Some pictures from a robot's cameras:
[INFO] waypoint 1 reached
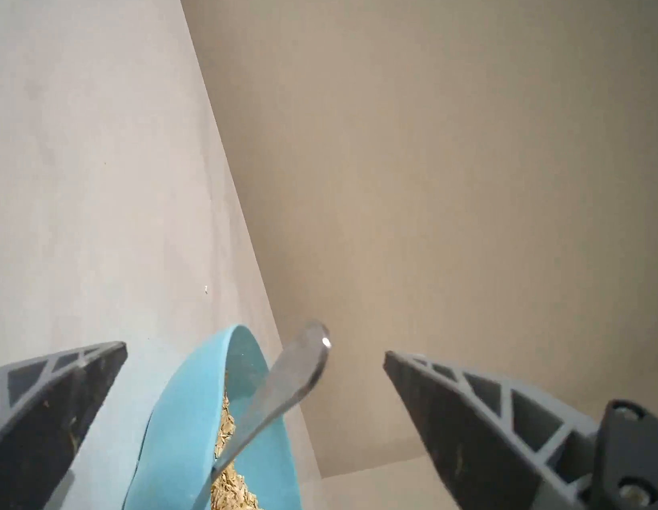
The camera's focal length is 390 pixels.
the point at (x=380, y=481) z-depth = 138.2 centimeters
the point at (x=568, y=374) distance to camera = 137.0 centimeters
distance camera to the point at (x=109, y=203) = 20.1 centimeters
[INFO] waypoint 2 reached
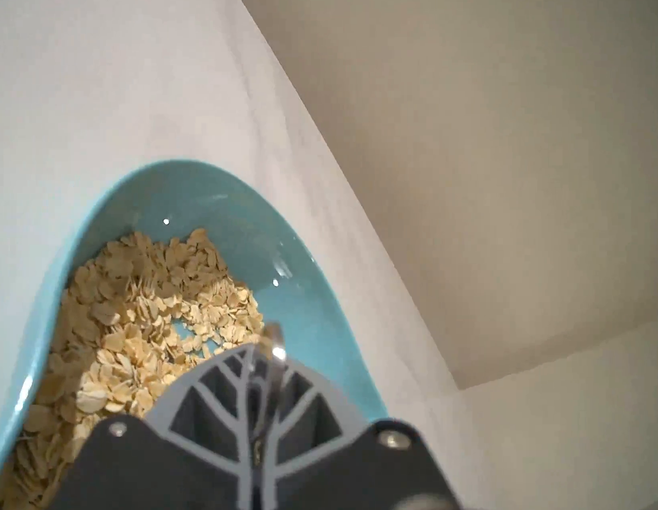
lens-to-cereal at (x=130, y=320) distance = 12.4 centimeters
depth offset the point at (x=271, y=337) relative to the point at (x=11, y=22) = -3.0 centimeters
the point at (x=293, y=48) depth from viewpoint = 77.9 centimeters
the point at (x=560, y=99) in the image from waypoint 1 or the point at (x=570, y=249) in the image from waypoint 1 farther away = the point at (x=570, y=249) in the image from waypoint 1
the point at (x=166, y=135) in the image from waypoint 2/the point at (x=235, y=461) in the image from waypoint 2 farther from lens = the point at (x=166, y=135) in the image from waypoint 2
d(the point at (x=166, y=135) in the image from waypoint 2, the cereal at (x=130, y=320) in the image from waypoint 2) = 15.1 centimeters
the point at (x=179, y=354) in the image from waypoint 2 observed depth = 15.8 centimeters
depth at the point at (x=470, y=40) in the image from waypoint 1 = 87.9 centimeters
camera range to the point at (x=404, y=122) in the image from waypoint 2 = 87.2 centimeters
